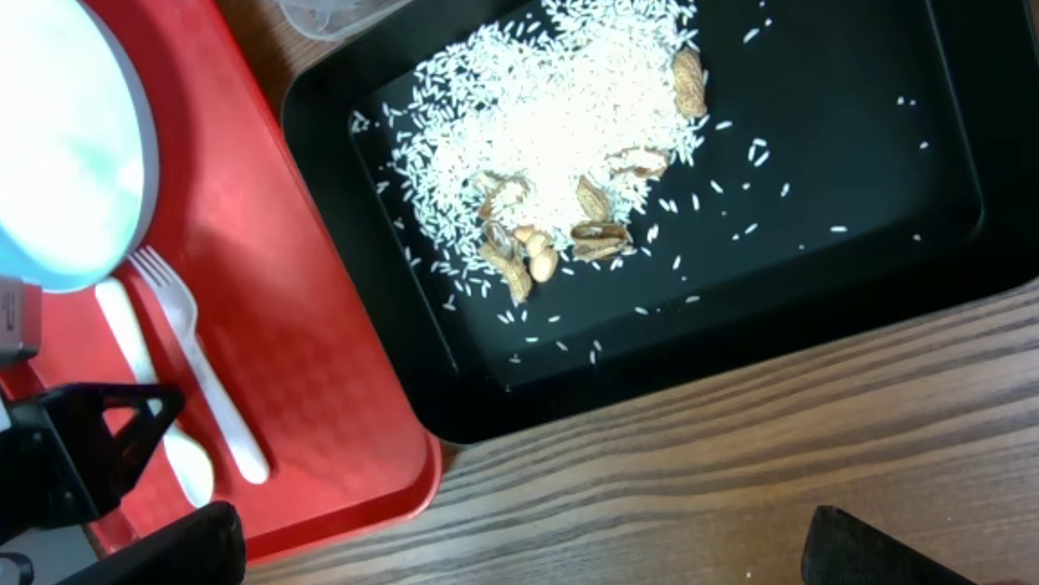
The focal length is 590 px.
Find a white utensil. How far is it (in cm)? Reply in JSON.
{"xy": [177, 302], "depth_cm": 34.9}
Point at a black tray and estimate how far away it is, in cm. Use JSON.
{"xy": [955, 210], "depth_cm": 23.4}
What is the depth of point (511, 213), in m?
0.280
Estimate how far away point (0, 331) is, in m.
0.282
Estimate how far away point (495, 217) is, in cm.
28.3
